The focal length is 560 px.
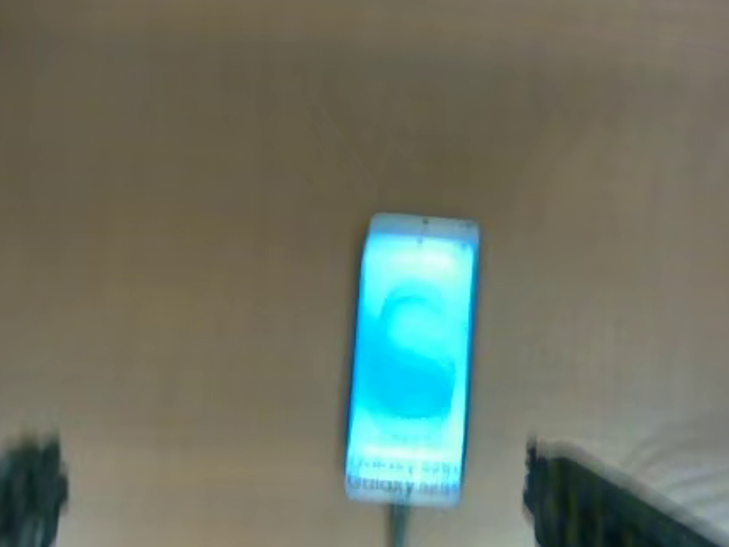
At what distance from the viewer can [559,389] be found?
1.216 ft

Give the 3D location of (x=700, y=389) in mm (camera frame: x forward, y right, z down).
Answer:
(385, 219, 76)

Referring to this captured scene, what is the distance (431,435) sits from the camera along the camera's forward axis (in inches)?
13.74

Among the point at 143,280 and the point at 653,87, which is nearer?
the point at 143,280

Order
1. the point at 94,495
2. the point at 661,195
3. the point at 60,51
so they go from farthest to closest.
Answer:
1. the point at 661,195
2. the point at 60,51
3. the point at 94,495

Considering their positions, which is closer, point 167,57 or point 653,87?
point 167,57

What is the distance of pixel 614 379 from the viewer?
0.377 metres

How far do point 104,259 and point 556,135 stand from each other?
0.308 meters

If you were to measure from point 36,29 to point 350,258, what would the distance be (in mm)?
255

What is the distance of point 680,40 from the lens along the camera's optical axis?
407 mm

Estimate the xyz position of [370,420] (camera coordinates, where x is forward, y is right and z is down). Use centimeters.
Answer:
(34.5, 0.3, 9.1)

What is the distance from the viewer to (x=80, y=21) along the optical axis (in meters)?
0.346

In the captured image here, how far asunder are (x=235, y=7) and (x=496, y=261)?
9.50 inches

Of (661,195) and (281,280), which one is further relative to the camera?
(661,195)

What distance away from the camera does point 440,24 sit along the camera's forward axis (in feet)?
1.254

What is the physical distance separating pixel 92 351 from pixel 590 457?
32.4cm

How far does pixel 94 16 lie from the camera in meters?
0.348

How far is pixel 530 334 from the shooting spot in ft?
1.218

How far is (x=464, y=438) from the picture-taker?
1.158 feet

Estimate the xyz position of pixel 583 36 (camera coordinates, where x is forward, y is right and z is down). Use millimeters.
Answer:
(396, 149, -162)

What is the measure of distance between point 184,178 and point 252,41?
102 millimetres

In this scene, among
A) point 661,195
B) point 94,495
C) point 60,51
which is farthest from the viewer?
point 661,195

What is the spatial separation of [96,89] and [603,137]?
13.37 inches
